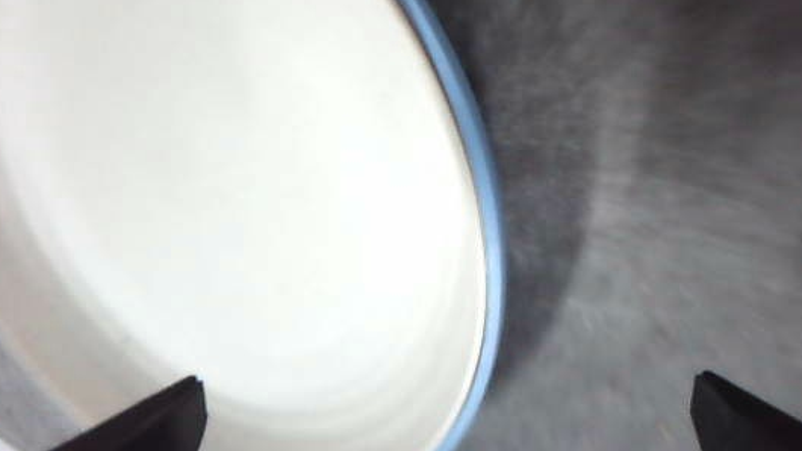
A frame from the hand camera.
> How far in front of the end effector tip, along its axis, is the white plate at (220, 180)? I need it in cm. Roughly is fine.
Looks like 9cm.
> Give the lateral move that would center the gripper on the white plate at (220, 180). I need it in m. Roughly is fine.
Roughly 0.07m left.
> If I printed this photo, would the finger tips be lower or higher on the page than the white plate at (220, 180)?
The finger tips are lower in the photo.
